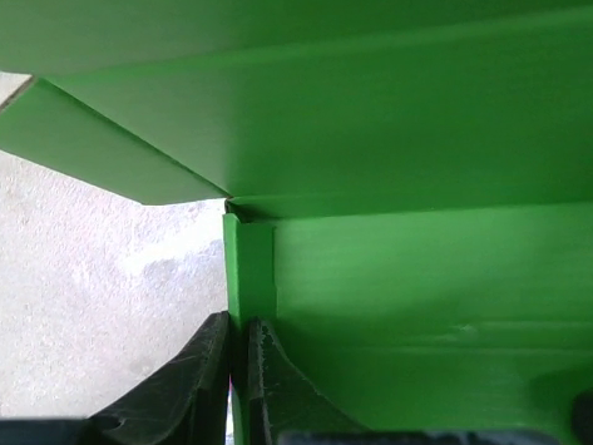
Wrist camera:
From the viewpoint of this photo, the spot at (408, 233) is 14.2 cm away.
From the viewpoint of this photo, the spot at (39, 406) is 18.0 cm away.
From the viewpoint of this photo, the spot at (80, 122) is 7.6 cm away.
